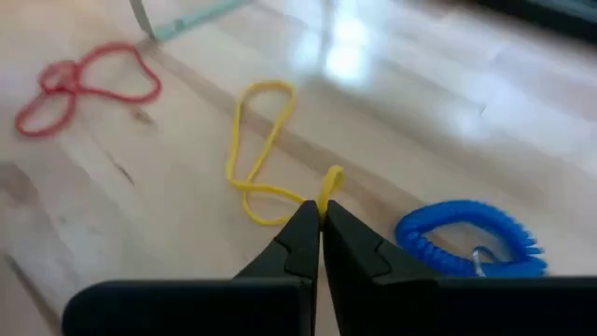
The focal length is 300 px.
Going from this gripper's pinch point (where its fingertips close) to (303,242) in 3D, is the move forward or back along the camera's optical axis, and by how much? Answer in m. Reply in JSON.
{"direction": "back", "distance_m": 0.035}

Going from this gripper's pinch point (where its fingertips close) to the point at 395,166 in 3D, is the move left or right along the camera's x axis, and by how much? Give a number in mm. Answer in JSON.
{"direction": "right", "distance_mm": 44}

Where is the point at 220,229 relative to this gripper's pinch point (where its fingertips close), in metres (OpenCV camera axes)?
(-0.046, 0.011, 0.033)

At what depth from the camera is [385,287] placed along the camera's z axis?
0.054 meters

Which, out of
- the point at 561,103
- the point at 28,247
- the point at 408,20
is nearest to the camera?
the point at 28,247

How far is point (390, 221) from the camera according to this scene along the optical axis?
5.83 inches

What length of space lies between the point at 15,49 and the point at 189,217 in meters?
0.196

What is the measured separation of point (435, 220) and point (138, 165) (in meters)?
0.151

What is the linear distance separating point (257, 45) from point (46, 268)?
7.28 inches

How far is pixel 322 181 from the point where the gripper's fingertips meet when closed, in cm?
5.2

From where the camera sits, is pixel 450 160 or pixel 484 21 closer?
pixel 450 160

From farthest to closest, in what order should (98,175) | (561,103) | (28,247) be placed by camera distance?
(561,103), (98,175), (28,247)

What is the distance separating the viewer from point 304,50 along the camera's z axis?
0.745ft

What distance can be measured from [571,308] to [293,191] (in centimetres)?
12.6

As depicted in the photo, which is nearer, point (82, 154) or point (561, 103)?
point (82, 154)

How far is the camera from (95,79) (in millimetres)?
199

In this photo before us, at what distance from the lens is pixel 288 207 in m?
0.150

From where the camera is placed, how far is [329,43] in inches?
9.22

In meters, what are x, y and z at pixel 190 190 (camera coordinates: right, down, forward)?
(-0.054, 0.013, 0.153)

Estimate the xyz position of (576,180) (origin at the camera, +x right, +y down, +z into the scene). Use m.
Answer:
(0.156, 0.008, 0.167)

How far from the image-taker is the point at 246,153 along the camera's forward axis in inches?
6.65

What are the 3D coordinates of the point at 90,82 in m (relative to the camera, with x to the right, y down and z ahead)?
(-0.136, -0.054, 0.197)

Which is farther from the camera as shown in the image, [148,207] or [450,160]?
[450,160]

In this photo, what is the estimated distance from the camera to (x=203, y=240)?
0.139 meters

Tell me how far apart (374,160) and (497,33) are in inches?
7.20

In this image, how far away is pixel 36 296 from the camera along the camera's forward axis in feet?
0.399

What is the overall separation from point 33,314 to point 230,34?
0.677 feet
